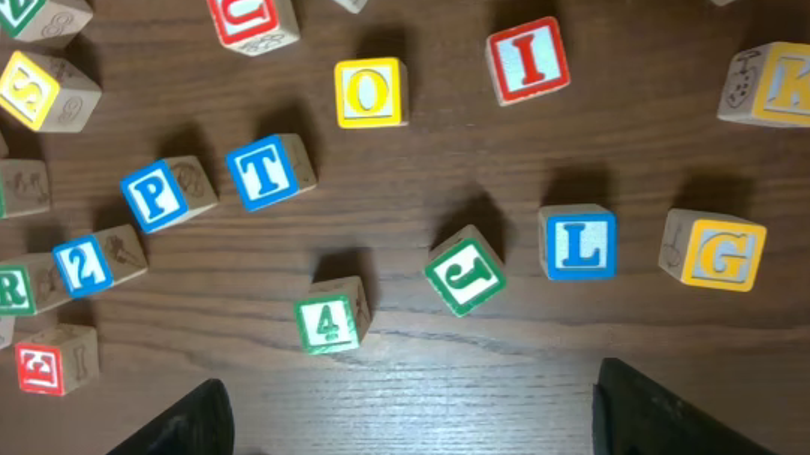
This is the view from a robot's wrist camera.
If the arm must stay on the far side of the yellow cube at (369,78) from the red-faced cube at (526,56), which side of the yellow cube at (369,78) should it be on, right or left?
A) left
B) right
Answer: A) left
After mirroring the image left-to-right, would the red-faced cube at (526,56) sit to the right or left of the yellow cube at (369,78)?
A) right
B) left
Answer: B) left
